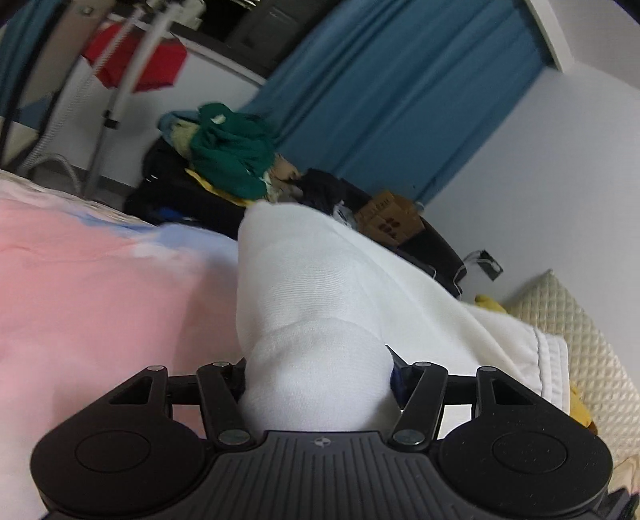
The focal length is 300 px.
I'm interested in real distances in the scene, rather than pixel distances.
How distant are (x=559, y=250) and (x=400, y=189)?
1087 mm

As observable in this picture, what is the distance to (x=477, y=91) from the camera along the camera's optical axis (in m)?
1.493

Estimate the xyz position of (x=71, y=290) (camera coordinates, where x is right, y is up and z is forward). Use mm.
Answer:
(-258, -12, 219)

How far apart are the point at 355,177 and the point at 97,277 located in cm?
167.5

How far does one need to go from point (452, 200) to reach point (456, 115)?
0.585m

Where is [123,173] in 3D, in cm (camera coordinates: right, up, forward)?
(-112.3, 58.4, 129.7)

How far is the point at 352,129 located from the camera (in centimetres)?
156.3

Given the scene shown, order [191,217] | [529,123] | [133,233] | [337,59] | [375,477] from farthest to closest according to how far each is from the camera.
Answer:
1. [529,123]
2. [337,59]
3. [191,217]
4. [133,233]
5. [375,477]

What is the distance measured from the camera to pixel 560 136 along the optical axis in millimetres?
1353

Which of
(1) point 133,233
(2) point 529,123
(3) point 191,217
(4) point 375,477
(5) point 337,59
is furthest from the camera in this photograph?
(2) point 529,123

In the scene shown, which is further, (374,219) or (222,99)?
(374,219)

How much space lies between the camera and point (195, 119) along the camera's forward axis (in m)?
1.114

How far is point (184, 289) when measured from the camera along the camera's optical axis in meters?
0.329

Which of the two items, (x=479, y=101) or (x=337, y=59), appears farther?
(x=479, y=101)

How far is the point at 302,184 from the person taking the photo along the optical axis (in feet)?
4.475

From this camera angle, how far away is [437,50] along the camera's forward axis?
1.288m

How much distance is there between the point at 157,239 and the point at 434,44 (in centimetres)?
181.7

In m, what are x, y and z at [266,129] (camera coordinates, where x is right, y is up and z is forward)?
(-0.285, 0.696, 1.258)

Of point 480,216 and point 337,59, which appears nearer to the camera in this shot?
point 337,59

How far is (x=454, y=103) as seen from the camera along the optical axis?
1528 mm

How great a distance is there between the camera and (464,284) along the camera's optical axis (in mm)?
1657

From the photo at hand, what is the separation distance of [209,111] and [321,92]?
0.611 meters

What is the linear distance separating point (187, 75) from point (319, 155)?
877 millimetres
